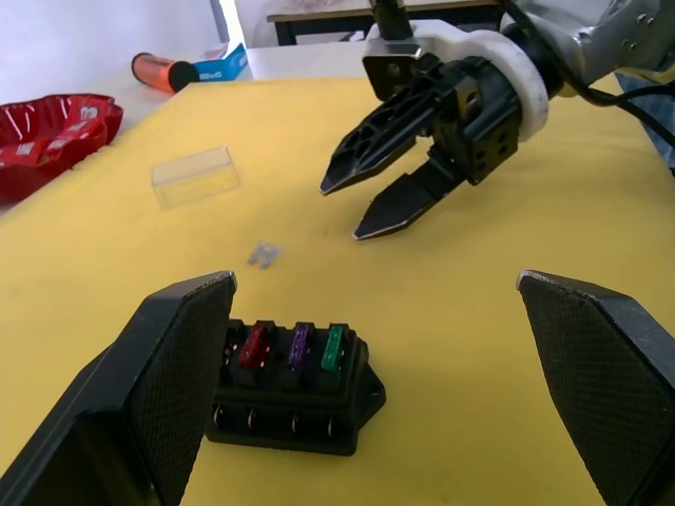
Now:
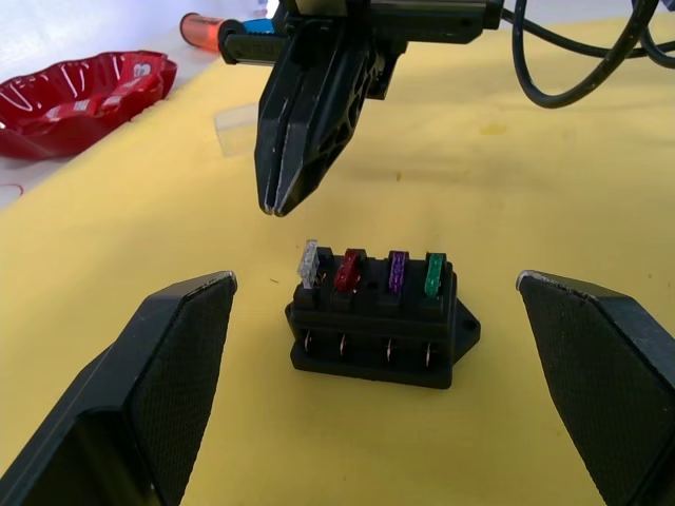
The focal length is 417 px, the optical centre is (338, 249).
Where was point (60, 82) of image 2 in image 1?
[4, 125]
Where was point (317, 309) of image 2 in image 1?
[225, 384]
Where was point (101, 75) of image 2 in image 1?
[48, 117]
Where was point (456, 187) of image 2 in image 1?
[379, 241]
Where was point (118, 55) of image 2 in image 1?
[65, 97]
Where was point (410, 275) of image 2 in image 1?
[315, 346]
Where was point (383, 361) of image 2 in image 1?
[290, 431]
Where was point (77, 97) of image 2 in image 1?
[22, 139]
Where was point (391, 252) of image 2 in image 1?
[297, 324]
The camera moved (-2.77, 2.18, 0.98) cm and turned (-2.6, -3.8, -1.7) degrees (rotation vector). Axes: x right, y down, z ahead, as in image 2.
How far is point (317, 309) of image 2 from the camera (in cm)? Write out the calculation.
Match in image 1: (225, 384)
Lens distortion: small
Corrected for the turn = (225, 384) rotated by (2.6, 3.8, 1.7) degrees = (252, 359)
Shift in x = 252 - 317 = -65 px
Pixels from centre = 252 - 338 = -86 px
Depth = (focal length × move right - pixels from centre × move ahead) / shift = (417 × (-2.77) - (-86) × 0.98) / (-65) = (-1155.09 - (-84.28)) / (-65) = -1070.81 / (-65) = 16.5 cm
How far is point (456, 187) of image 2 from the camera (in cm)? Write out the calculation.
Match in image 1: (379, 241)
Lens distortion: small
Corrected for the turn = (379, 241) rotated by (2.6, 3.8, 1.7) degrees = (408, 224)
Shift in x = 408 - 456 = -48 px
Pixels from centre = 408 - 338 = 70 px
Depth = (focal length × move right - pixels from centre × move ahead) / shift = (417 × (-2.77) - 70 × 0.98) / (-48) = (-1155.09 - 68.6) / (-48) = -1223.69 / (-48) = 25.5 cm
